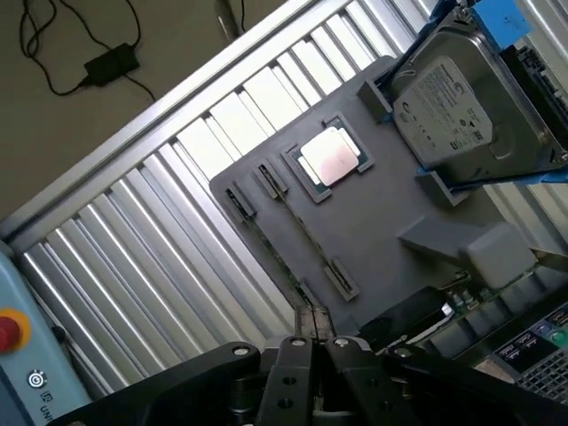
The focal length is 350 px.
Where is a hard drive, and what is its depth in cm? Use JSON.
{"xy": [468, 119], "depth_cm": 21.4}
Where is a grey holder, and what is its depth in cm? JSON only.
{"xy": [492, 252], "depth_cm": 18.4}
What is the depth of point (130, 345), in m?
0.341
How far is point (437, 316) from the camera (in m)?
0.250
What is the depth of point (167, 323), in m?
0.339
